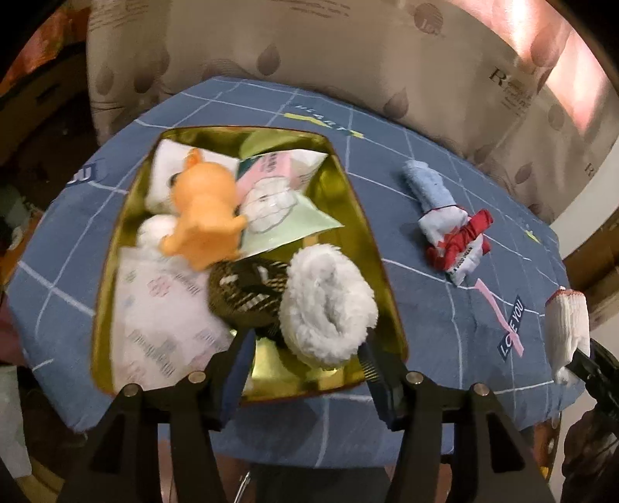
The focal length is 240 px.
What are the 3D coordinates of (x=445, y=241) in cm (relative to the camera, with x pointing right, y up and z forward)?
(15.4, 2.8, 22.6)

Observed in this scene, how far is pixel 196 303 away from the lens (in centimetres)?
13.5

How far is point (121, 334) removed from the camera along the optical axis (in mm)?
102

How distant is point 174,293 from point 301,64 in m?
0.500

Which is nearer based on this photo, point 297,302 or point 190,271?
point 297,302

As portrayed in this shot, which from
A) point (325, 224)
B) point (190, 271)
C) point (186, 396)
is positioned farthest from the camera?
point (325, 224)

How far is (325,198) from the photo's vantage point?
8.57 inches

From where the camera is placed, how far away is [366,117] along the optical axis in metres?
0.411

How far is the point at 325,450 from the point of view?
0.402ft

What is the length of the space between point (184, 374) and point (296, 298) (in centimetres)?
7.9

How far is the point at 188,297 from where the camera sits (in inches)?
5.28

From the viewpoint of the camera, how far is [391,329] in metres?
0.133

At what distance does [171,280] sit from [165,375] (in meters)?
0.059

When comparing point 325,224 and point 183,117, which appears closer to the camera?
point 325,224

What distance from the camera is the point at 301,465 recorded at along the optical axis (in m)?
0.115

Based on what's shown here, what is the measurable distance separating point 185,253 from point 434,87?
1.805 ft

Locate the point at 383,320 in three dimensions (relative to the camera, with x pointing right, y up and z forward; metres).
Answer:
(0.048, -0.033, 0.138)
